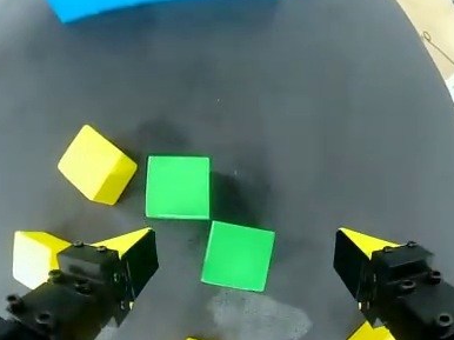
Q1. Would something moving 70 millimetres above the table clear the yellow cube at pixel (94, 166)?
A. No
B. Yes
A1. B

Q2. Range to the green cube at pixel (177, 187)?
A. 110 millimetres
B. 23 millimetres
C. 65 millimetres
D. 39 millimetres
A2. A

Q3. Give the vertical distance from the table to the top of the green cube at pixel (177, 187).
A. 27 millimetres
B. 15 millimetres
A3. A

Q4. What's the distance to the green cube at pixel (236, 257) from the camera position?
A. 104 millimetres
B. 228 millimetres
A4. A

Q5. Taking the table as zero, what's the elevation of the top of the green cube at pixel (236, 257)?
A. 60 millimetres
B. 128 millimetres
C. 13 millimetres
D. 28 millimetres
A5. D

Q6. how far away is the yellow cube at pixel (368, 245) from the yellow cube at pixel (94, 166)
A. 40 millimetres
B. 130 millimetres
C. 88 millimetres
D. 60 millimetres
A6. B

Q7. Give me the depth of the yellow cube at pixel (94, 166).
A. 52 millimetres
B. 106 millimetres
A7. B

